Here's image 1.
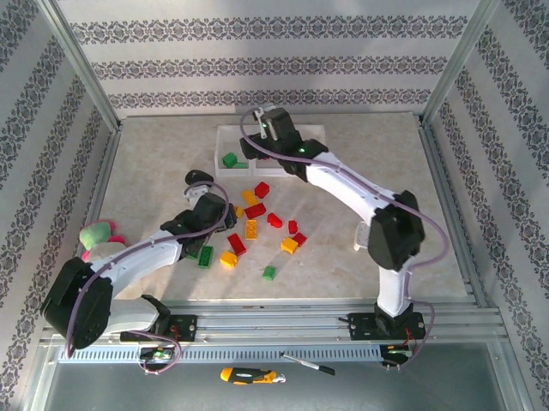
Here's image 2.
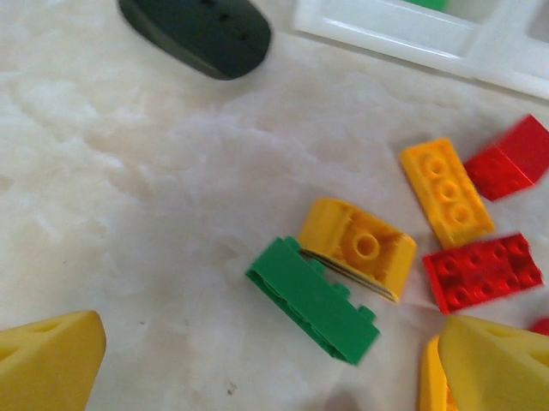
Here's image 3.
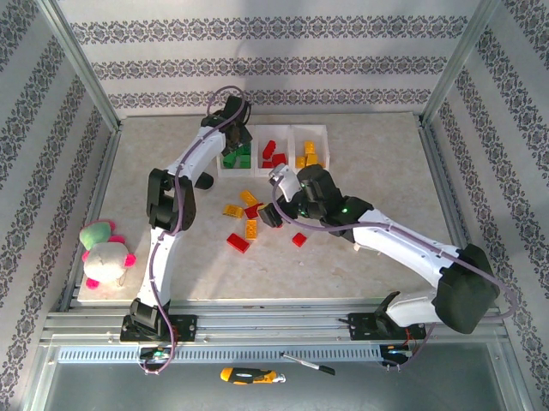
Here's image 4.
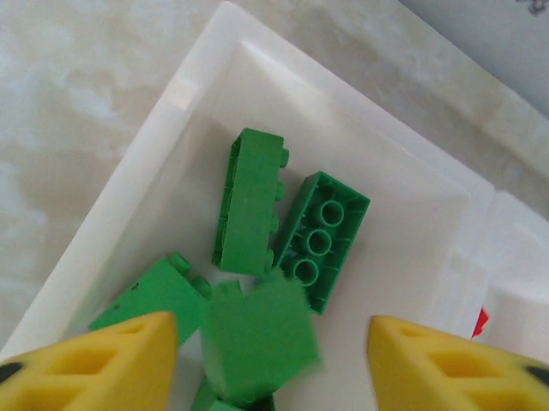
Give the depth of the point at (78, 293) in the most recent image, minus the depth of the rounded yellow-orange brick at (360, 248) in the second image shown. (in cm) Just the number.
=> -8.7
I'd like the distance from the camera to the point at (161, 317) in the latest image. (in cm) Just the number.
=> 8.6
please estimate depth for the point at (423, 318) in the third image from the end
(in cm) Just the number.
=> 18.7
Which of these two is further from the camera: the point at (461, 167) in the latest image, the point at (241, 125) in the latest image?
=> point at (241, 125) in the latest image
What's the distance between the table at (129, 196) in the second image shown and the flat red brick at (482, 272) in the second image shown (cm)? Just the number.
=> 19.4
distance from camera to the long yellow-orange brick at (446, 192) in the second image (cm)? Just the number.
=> 20.4
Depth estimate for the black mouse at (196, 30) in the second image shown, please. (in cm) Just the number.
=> 18.9
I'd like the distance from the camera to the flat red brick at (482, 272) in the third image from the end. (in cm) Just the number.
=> 17.9
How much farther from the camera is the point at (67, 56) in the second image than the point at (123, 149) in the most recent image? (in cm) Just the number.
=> 3.3
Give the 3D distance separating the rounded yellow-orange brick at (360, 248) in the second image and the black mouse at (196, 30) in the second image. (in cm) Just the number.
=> 15.1
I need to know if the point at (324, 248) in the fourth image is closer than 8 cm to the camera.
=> no
